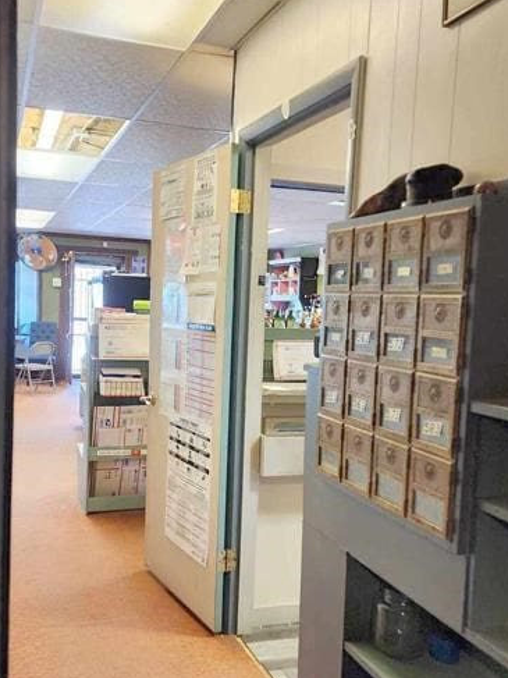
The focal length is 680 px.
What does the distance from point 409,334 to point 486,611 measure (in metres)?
0.56

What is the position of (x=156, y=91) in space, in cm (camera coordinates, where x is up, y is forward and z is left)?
(124, 347, 49)

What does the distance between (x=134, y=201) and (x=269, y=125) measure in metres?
4.66

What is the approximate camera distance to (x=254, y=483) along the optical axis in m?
2.81

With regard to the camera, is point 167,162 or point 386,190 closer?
point 386,190

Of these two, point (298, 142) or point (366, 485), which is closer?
point (366, 485)

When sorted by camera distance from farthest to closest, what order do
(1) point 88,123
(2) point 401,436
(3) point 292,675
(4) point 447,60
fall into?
(1) point 88,123
(3) point 292,675
(4) point 447,60
(2) point 401,436

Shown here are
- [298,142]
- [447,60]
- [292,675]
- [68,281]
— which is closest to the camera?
[447,60]

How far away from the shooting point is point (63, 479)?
5162 millimetres

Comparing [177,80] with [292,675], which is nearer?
[292,675]

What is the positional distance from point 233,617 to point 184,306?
4.48 ft

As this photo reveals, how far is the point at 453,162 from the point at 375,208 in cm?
20

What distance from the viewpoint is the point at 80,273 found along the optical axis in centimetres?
1164

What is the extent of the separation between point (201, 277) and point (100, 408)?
1.83m

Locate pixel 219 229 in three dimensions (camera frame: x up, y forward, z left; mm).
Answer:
(441, 2771, 144)

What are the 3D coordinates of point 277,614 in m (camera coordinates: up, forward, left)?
(-1.21, 2.91, -0.10)

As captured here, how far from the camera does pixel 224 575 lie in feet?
9.22

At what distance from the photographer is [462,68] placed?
166 centimetres

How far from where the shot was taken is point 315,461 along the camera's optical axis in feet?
6.05

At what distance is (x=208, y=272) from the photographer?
111 inches

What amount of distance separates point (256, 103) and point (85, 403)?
2.51 meters

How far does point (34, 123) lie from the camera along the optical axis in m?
4.62

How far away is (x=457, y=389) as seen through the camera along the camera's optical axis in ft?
4.26
